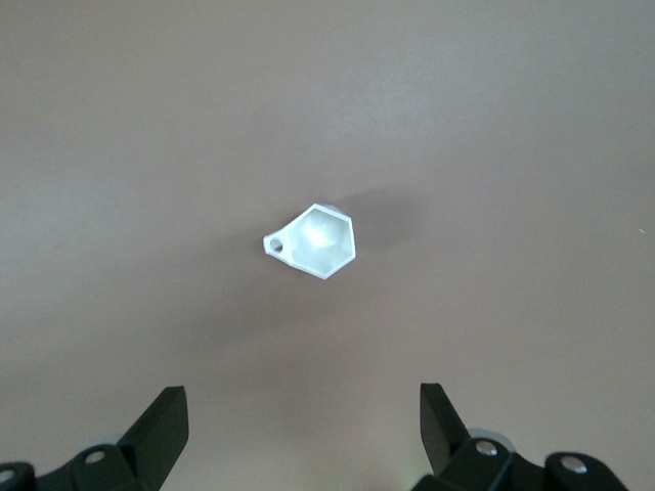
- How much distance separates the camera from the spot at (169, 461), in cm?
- 13 cm
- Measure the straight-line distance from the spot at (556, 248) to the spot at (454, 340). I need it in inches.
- 8 in
